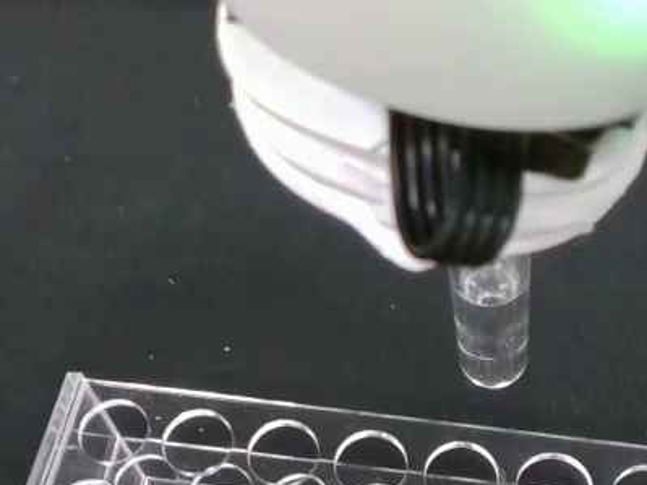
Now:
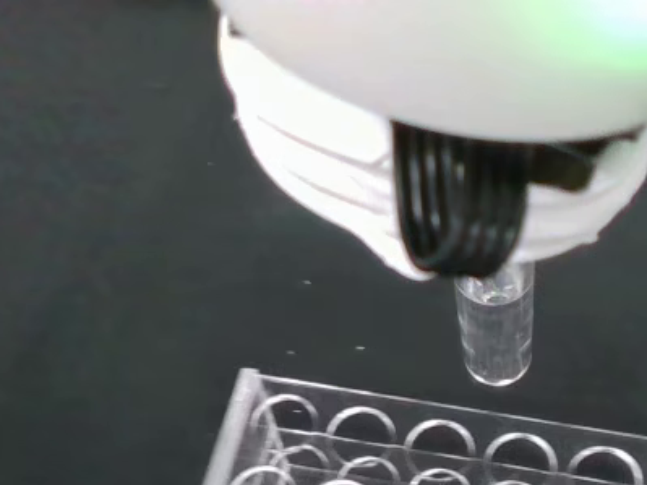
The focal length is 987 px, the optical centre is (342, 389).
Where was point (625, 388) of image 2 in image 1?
[575, 389]
